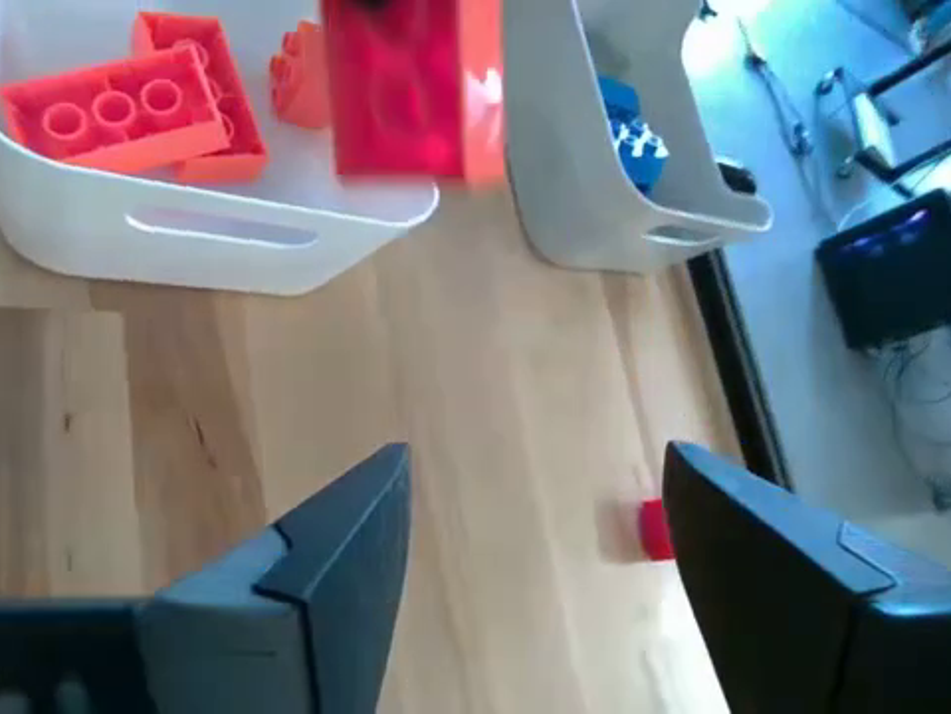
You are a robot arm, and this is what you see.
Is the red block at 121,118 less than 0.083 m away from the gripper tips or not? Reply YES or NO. NO
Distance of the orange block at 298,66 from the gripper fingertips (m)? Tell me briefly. About 0.238 m straight-line.
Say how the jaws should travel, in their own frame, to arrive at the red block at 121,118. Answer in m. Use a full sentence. It's 0.135 m to the left, 0.056 m up and 0.138 m forward.
